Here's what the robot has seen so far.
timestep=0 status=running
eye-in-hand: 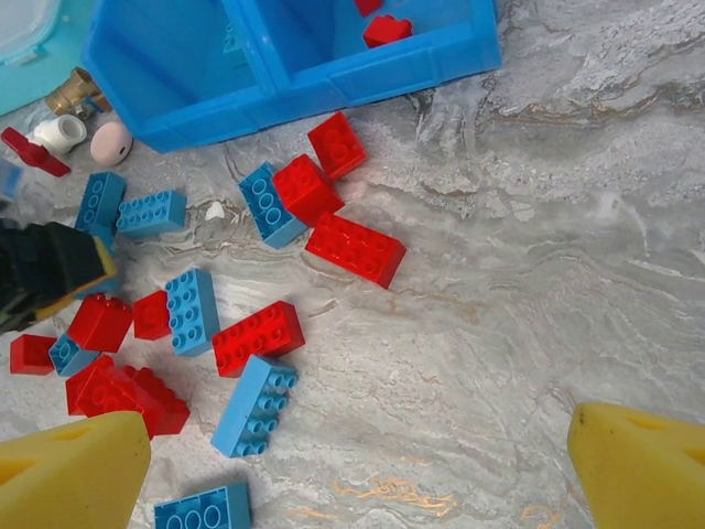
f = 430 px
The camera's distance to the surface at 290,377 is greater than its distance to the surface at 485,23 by 40 mm.
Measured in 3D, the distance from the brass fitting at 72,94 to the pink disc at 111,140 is 109 mm.
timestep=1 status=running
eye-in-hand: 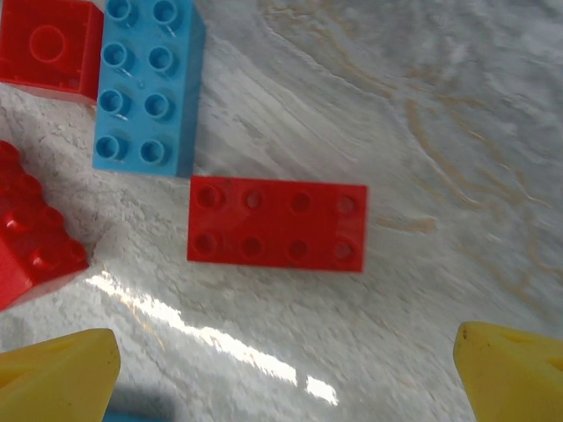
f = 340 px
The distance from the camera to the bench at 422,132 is 138 mm.
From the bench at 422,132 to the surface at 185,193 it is 100 mm.
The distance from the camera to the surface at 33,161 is 144 mm.
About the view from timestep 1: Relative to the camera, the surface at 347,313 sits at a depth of 142 mm.
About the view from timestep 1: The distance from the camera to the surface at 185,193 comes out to 142 mm.
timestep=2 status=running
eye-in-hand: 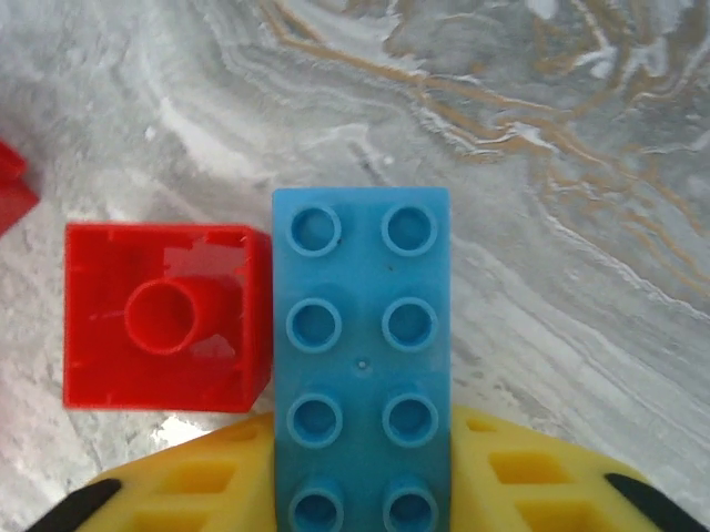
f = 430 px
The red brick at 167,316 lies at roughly 77 mm from the camera.
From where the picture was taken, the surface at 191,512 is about 58 mm away.
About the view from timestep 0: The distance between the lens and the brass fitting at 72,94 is 496 mm.
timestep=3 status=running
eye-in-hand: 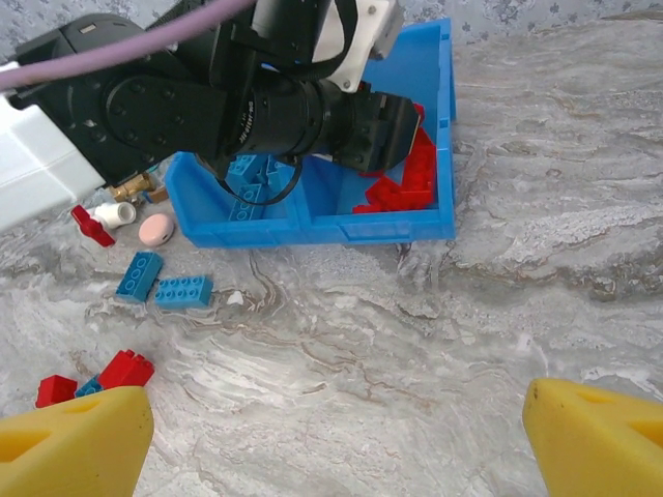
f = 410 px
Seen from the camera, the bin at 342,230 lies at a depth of 411 mm.
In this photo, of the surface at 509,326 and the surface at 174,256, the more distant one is the surface at 174,256.
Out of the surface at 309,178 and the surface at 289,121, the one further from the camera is the surface at 309,178.
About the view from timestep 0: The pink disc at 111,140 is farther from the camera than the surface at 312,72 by 149 mm.
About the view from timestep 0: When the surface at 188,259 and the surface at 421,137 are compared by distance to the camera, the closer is the surface at 421,137.
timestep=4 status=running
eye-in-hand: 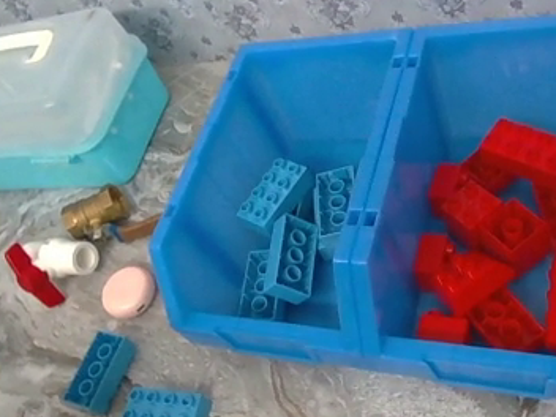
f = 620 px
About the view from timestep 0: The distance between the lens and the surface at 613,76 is 269 mm.
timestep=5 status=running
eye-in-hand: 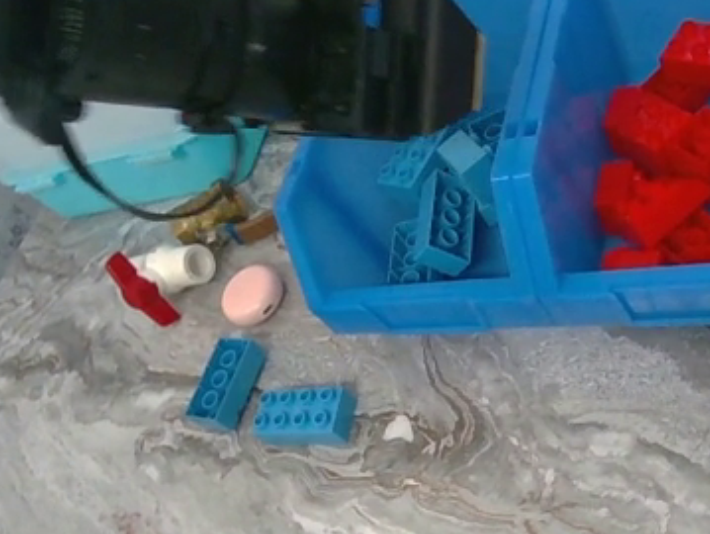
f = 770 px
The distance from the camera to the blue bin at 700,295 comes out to 356 mm.
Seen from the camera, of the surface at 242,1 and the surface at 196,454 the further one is the surface at 196,454.
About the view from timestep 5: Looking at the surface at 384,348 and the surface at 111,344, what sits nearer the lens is the surface at 384,348.
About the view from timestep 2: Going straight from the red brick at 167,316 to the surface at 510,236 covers 72 mm.
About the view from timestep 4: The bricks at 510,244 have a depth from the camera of 412 mm.
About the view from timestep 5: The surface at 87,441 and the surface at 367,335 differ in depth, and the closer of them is the surface at 367,335.
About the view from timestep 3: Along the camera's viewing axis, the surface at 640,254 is 356 mm out.
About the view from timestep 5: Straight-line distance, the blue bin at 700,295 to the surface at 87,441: 473 mm.
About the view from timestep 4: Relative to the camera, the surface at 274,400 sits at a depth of 454 mm.
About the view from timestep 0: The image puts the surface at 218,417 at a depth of 318 mm.
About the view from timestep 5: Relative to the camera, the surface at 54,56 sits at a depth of 267 mm.
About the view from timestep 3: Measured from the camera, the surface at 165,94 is 196 mm away.
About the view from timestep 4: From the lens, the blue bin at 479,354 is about 356 mm away.
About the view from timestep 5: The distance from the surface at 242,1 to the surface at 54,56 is 72 mm.
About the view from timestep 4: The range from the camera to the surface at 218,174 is 487 mm.
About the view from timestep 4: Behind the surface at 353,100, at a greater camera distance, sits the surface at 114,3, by 205 mm.
